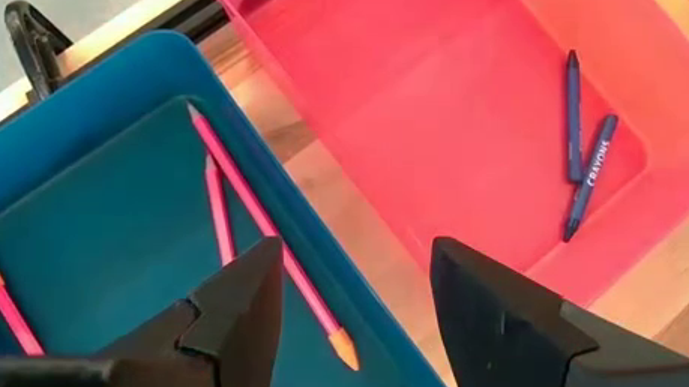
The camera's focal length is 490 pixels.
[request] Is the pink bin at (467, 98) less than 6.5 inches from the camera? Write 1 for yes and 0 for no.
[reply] 0
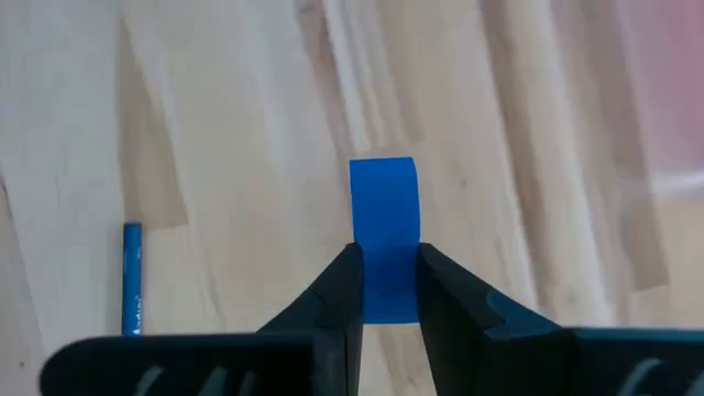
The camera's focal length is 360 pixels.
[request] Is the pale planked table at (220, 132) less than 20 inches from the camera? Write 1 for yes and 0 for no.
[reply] 1
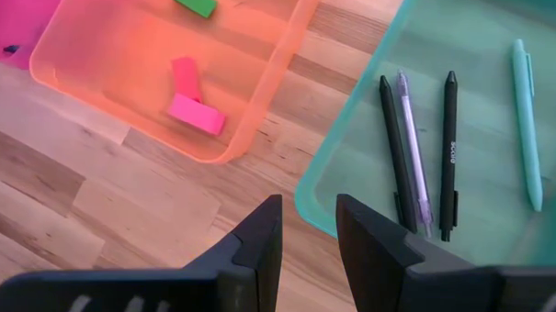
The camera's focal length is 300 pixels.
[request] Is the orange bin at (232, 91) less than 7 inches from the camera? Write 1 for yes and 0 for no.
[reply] 0
